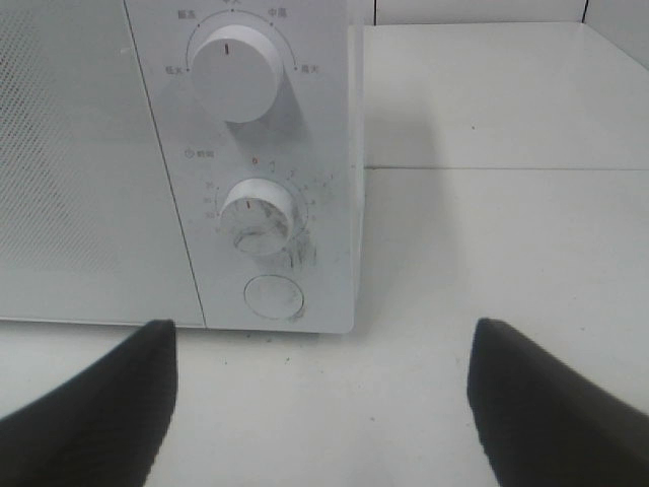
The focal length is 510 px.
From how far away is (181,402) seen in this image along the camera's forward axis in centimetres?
29.2

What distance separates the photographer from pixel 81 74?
0.233 meters

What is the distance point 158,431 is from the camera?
0.107 metres

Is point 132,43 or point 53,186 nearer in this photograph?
point 132,43

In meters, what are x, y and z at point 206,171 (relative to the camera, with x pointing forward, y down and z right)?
(0.254, -0.026, -0.059)

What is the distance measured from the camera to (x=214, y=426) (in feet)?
0.911

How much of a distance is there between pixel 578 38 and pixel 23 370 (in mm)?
967

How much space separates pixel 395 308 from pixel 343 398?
0.271 feet

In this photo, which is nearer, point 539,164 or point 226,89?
point 226,89

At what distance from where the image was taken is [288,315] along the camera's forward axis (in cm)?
30.4

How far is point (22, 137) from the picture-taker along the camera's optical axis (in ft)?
0.837

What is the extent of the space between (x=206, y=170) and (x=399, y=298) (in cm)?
17.3

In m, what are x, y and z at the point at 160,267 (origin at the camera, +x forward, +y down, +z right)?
(0.294, 0.025, -0.095)

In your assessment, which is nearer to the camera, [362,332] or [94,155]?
[94,155]

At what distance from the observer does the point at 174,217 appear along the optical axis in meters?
0.272

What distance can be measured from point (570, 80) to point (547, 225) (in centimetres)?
39.1

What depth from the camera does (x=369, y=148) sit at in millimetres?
563

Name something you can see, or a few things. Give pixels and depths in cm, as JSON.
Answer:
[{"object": "round button", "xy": [275, 298], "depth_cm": 29.7}]
